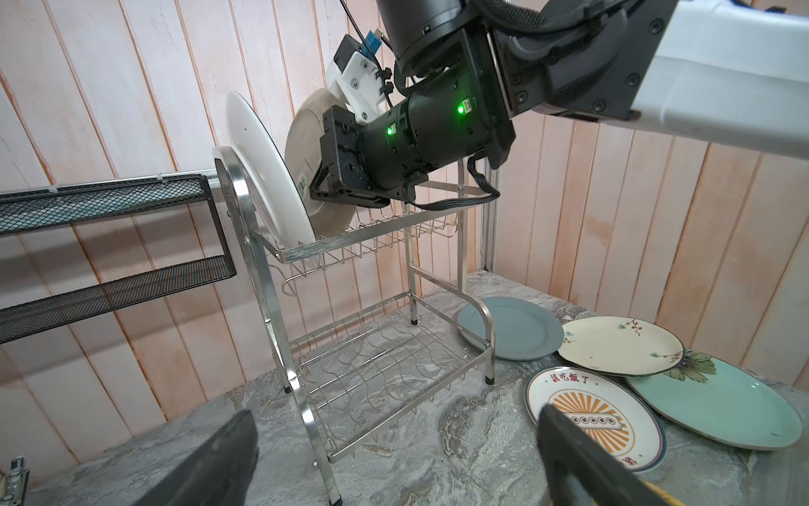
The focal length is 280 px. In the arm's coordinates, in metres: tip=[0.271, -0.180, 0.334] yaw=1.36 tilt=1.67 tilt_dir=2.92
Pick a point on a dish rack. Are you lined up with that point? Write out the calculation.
Dish rack: at (333, 245)
Where the gripper would land if lowered vertically: below the picture
Offset right in the picture ≈ -0.056 m
Offset up in the picture ≈ 0.189 m
Picture right, in the arm's axes = (cos(yaw), sin(yaw)) = (cos(1.36), sin(1.36)) = (0.209, 0.978)
Picture up, in the arm's axes = (-sin(yaw), cos(yaw)) = (-0.978, 0.209)
Move = offset right × picture right + offset up × picture up = -0.056 × (0.209, 0.978) + 0.189 × (-0.978, 0.209) = (-0.197, -0.015) m
New position = tip + move = (0.271, -0.180) + (-0.197, -0.015) = (0.074, -0.195) m
Distance to move = √((-0.197)² + (-0.015)²) = 0.198 m
Lined up (within 0.02 m)? 0.198 ≥ 0.02, so no
